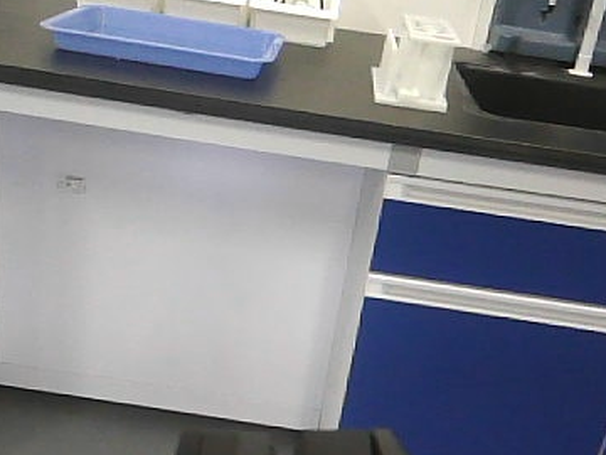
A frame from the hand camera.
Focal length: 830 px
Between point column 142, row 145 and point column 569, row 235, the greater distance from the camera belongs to point column 142, row 145.
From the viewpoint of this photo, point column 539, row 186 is 1.08 metres away.
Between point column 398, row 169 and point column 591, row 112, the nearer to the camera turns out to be point column 398, row 169.
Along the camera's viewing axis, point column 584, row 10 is 1.69 metres out.
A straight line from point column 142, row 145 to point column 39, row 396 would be 0.58 metres long.
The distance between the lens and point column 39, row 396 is 1.67 metres.
